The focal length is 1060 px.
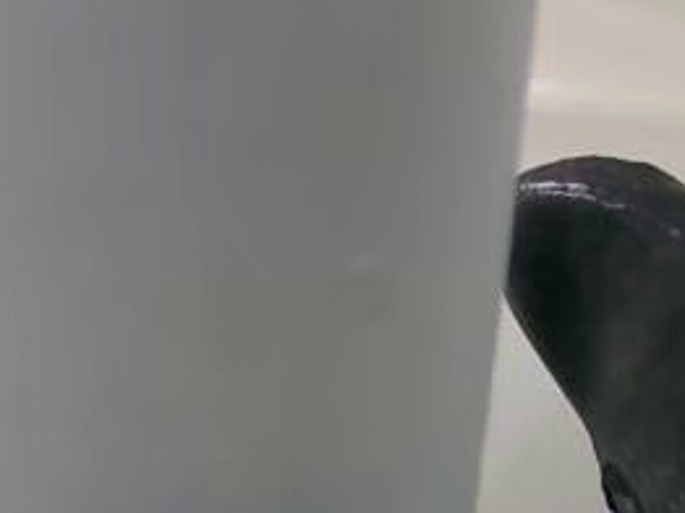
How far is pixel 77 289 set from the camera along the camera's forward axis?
0.052 m

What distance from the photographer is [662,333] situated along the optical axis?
77 mm

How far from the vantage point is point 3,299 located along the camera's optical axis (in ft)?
0.172

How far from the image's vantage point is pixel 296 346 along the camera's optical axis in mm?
57

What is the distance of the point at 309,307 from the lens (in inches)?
2.23

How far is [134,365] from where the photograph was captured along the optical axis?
0.054 m

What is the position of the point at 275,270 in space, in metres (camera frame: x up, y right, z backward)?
(-0.001, -0.004, -0.055)

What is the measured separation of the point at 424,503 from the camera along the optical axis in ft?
0.230

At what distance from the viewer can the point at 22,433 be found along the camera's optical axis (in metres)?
0.055

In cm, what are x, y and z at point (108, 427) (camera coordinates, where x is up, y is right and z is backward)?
(-0.9, -1.2, -5.5)

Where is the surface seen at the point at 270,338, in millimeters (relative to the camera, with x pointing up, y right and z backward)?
(-4, -4, -56)

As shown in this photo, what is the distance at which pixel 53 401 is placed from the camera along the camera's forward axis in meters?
0.054
